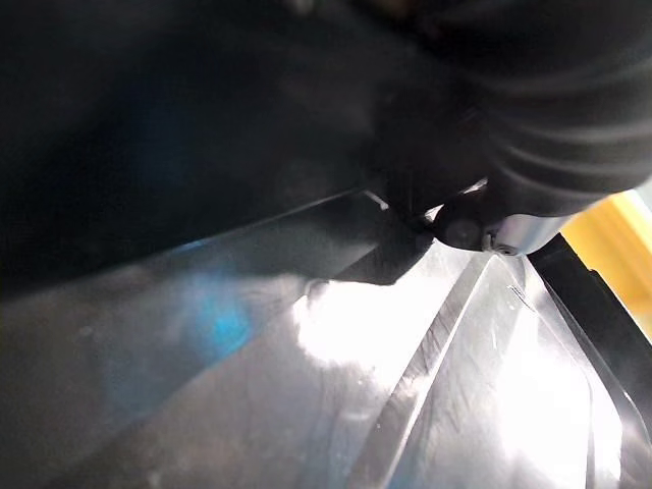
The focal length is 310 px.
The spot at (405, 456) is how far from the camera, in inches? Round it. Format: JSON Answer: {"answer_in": 3}
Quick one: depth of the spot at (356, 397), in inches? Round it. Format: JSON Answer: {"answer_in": 3}
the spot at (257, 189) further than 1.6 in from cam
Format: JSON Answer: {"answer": true}
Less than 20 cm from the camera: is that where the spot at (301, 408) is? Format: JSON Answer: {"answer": true}
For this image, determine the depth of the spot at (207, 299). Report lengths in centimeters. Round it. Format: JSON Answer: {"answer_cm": 6}
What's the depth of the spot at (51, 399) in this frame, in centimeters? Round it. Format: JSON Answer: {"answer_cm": 4}
